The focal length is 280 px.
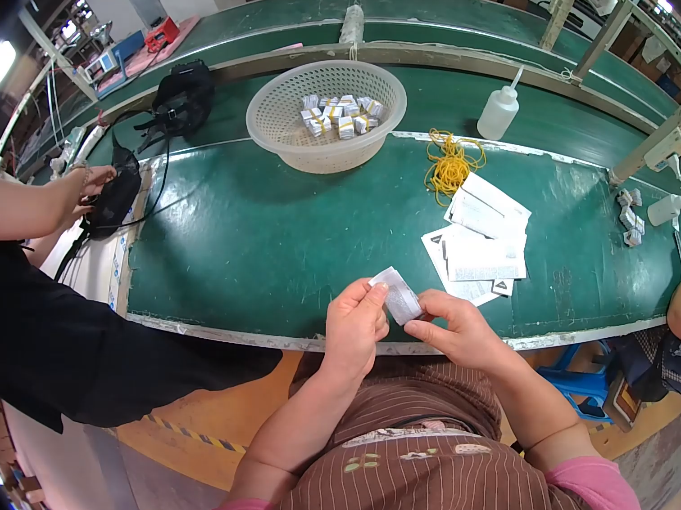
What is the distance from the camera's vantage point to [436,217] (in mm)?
460

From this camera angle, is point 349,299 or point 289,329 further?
point 289,329

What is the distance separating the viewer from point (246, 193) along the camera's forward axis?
0.51m

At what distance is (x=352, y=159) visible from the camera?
1.558 feet

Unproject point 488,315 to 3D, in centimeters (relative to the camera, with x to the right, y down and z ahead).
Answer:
(24.9, 10.1, 41.3)

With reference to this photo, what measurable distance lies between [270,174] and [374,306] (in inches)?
13.87

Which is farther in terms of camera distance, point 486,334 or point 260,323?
point 260,323

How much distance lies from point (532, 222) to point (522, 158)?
0.15 m

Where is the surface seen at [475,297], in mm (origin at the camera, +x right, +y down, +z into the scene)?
(221, 69, 415)

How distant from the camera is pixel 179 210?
0.52 metres

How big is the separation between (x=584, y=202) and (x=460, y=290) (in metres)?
0.39

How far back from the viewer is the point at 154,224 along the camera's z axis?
525 mm

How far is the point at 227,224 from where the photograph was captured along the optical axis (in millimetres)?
498

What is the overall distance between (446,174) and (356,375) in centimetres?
36.9

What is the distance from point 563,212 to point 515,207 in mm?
133

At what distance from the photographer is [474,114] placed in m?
0.53

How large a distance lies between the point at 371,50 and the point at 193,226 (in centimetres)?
56.4

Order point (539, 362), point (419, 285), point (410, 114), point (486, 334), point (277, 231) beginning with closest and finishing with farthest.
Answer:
point (486, 334), point (419, 285), point (277, 231), point (410, 114), point (539, 362)

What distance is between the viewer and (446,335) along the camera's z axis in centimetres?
27.5

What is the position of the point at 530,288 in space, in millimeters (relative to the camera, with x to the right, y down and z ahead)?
(335, 57, 406)

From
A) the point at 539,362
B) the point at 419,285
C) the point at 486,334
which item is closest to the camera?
the point at 486,334

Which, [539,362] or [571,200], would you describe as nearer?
[571,200]

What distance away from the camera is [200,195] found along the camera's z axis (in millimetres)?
522
